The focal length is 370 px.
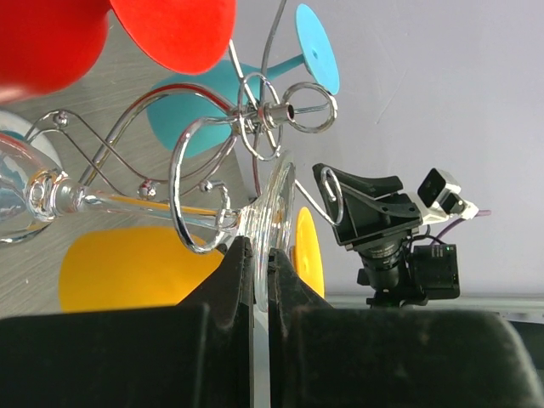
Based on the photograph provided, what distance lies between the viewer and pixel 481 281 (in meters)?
0.802

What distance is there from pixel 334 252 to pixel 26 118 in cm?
68.9

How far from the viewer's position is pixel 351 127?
0.762m

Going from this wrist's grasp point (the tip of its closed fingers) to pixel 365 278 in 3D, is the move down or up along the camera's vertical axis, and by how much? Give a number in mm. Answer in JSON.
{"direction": "down", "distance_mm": 87}

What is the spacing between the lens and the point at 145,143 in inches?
23.19

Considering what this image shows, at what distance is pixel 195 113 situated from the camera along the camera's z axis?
336 millimetres

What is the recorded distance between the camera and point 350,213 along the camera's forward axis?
0.420 meters

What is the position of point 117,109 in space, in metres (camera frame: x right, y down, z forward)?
(-0.229, -0.141, 0.543)

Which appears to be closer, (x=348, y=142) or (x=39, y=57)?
(x=39, y=57)

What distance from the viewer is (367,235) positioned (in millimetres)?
424

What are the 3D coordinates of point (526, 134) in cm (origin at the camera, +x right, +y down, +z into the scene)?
(46.1, -12.5, 65.8)

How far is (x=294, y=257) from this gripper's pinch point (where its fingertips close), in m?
0.081

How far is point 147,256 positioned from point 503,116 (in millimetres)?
680

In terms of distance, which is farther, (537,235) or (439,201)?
(537,235)

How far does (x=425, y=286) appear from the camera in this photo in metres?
0.467

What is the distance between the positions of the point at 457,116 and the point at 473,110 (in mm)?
28

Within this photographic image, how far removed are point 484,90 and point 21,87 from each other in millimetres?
700

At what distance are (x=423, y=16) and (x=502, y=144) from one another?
0.905ft

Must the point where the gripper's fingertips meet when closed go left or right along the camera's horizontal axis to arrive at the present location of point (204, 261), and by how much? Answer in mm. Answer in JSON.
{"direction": "left", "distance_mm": 41}

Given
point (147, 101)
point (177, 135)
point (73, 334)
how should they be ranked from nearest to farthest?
1. point (73, 334)
2. point (147, 101)
3. point (177, 135)

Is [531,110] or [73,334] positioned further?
[531,110]

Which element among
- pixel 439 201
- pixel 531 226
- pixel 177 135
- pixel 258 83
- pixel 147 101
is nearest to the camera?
pixel 258 83

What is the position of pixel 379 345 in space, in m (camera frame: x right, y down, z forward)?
(0.009, 0.012, 0.032)

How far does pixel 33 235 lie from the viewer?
39.6 cm

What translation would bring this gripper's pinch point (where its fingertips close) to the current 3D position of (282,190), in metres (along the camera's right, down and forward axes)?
(0.008, -0.024, 0.009)

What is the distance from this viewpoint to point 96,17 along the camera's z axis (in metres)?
0.185

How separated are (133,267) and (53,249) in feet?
0.857
